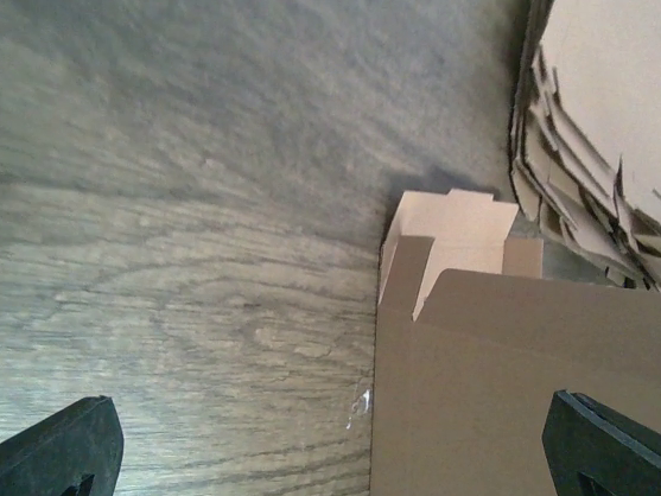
1. I need to know which is nearer the camera, the surface at (x=50, y=24) or the surface at (x=235, y=81).
The surface at (x=50, y=24).
2. Estimate depth: the surface at (x=102, y=7). In inches, please.
About 6.1 in.
3. What's the straight distance from the surface at (x=50, y=24) over to the surface at (x=102, y=7)? In inches, please.
About 0.7 in.
